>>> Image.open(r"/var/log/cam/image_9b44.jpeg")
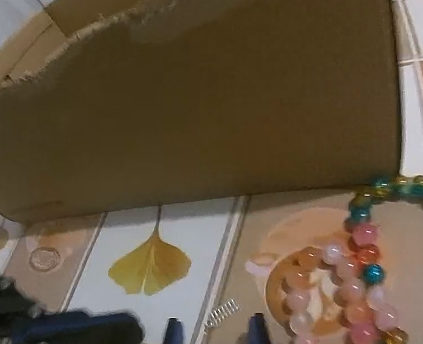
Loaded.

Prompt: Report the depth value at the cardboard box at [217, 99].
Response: The cardboard box at [217, 99] sits 128 millimetres from the camera.

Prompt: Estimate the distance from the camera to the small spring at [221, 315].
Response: From the viewpoint of this photo, the small spring at [221, 315] is 139 millimetres away.

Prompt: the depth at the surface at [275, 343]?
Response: The camera sees the surface at [275, 343] at a depth of 122 millimetres.

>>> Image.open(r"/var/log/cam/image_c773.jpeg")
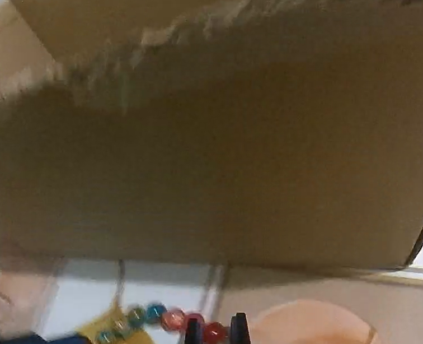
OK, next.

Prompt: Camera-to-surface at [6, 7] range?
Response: The z-distance from the camera to the surface at [6, 7] is 260 millimetres.

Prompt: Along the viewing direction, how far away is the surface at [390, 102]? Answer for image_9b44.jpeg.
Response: The image puts the surface at [390, 102] at a depth of 112 millimetres.

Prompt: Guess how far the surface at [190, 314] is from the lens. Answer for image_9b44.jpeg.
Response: Measured from the camera, the surface at [190, 314] is 146 millimetres away.

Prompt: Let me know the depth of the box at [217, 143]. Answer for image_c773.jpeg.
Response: From where the picture was taken, the box at [217, 143] is about 78 millimetres away.

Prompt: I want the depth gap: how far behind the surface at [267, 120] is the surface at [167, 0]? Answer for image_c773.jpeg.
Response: With the surface at [267, 120] set to zero depth, the surface at [167, 0] sits at 192 millimetres.

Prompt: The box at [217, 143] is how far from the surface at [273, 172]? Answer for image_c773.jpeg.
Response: The 3D distance between the surface at [273, 172] and the box at [217, 143] comes to 16 millimetres.

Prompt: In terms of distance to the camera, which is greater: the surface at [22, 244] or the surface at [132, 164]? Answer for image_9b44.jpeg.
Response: Of the pair the surface at [22, 244] and the surface at [132, 164], the one farther out is the surface at [22, 244].

